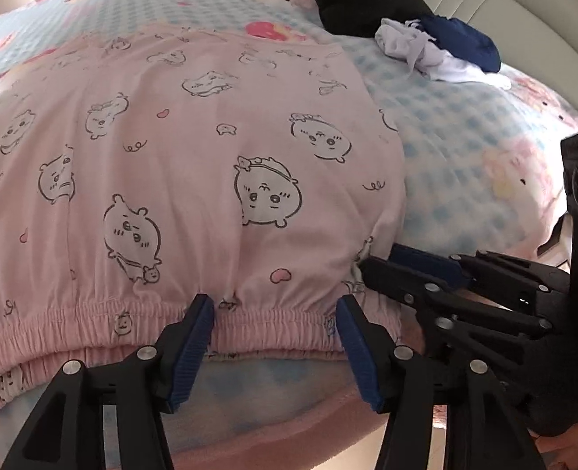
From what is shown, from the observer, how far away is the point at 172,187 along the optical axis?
12.5 centimetres

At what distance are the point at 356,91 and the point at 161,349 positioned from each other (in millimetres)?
252

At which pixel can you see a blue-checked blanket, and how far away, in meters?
(455, 138), 0.227 meters

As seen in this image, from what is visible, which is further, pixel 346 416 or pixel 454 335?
pixel 346 416

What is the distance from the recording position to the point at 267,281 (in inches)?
4.61

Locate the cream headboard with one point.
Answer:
[520, 15]

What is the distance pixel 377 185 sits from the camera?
0.538ft

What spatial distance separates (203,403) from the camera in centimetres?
9.0

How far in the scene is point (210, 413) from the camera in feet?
0.292

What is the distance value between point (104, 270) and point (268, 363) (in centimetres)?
8.2

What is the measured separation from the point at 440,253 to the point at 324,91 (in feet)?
0.528

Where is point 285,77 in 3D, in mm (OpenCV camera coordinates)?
(-2, -140, 212)

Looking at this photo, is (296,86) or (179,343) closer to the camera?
(179,343)

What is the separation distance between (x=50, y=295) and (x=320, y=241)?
0.434 feet

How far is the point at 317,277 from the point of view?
12.3 centimetres

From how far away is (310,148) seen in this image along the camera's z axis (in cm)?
16.4

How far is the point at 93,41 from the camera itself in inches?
7.91

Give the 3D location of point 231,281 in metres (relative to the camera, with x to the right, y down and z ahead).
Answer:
(-0.025, 0.020, 0.113)

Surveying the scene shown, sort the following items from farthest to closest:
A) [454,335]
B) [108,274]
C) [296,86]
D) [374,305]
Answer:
[296,86] → [374,305] → [108,274] → [454,335]
